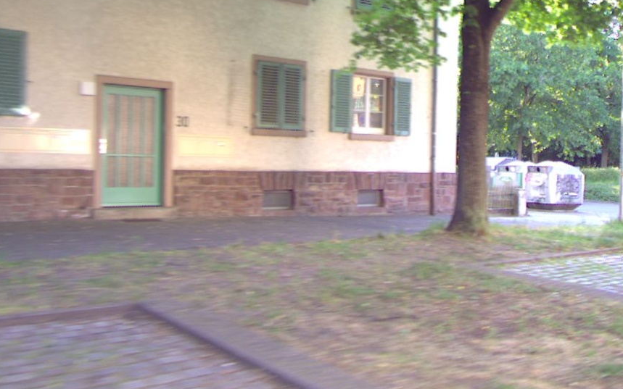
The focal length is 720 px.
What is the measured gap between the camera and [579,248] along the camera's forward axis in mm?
10633

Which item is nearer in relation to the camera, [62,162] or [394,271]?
[394,271]

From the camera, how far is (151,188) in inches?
550

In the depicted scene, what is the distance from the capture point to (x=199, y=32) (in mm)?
14174

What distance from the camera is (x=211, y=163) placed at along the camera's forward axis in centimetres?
1447

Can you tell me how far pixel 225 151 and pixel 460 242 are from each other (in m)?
5.71

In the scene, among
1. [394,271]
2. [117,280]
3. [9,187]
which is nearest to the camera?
[117,280]

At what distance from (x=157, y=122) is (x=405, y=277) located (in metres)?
7.60

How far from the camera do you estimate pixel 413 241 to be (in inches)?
424

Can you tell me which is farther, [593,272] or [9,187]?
[9,187]

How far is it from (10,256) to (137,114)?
17.0 feet

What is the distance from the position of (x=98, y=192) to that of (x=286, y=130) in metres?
4.04

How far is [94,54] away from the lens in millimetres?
13076

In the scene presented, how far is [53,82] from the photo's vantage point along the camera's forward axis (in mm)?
12729

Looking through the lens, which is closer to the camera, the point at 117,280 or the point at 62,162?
the point at 117,280

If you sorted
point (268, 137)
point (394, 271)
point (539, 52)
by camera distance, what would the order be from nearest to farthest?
point (394, 271), point (268, 137), point (539, 52)

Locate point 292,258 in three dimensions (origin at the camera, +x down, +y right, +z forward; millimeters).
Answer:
(758, -207, 9095)

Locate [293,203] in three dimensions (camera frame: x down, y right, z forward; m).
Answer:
(0.19, -0.35, 15.64)

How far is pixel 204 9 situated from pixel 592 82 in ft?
120

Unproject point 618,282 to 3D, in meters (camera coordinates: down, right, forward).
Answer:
(1.01, 3.64, 8.22)

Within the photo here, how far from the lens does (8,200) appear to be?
40.7 feet

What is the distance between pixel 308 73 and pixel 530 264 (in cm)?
778

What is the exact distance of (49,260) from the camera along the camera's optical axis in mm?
8633
